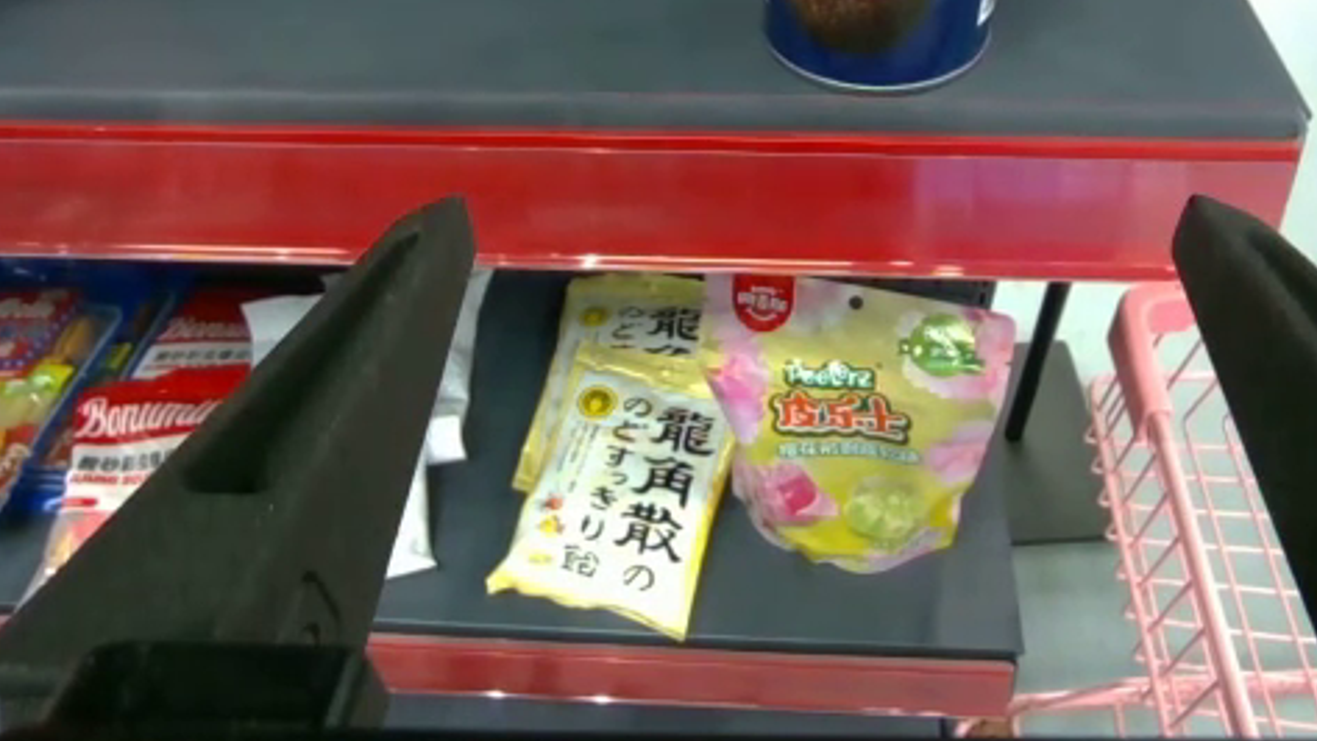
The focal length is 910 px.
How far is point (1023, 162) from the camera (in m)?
0.257
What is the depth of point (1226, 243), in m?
0.111
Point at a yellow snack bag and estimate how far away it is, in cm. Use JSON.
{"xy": [625, 497], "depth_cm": 62.6}
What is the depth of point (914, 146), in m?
0.253
